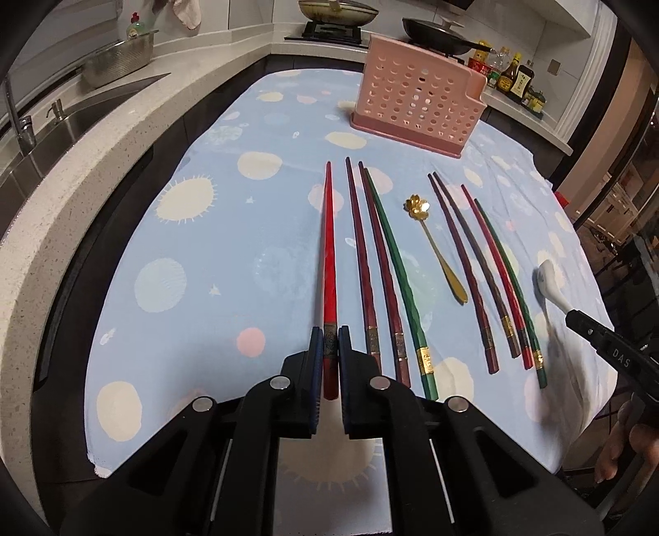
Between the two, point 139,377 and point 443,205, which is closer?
point 139,377

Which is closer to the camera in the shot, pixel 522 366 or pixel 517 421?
pixel 517 421

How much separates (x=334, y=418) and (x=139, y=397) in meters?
0.132

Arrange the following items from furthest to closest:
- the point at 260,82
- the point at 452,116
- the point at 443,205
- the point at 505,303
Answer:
the point at 260,82
the point at 452,116
the point at 443,205
the point at 505,303

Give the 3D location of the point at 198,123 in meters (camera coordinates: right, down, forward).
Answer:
(-0.227, -0.248, 0.344)

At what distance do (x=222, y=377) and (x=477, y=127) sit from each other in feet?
2.210

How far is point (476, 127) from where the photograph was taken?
0.466 m

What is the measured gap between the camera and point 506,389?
156mm

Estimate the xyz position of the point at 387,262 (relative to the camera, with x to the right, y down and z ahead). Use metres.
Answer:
(0.046, -0.004, 0.201)

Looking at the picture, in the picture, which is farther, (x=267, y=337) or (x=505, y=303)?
(x=505, y=303)

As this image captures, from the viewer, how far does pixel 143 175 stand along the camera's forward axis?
0.222 m

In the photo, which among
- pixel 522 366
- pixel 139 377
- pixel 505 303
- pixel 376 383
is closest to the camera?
pixel 376 383

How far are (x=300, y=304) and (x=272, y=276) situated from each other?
3.1cm

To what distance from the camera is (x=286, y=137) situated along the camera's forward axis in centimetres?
28.8

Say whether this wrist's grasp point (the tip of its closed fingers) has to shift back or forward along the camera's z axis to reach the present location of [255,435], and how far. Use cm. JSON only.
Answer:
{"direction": "back", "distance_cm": 8.0}

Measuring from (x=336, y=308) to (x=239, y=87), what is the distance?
0.538 meters

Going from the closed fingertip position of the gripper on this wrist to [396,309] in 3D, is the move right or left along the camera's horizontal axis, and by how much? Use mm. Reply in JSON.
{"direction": "right", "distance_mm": 49}

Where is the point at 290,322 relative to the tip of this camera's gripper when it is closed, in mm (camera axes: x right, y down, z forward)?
(-27, 2, 36)

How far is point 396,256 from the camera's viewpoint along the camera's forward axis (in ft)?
0.677

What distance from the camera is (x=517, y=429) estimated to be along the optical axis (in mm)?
135

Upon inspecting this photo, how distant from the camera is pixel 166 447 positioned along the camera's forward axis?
4.2 cm

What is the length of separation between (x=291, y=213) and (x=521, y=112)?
105.2 centimetres

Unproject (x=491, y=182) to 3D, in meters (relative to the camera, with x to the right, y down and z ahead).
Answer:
(0.253, -0.134, 0.324)

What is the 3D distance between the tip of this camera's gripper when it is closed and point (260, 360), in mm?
54

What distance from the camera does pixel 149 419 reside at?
0.364 ft

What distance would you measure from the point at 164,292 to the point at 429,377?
20.3cm

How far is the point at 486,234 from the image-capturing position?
250 mm
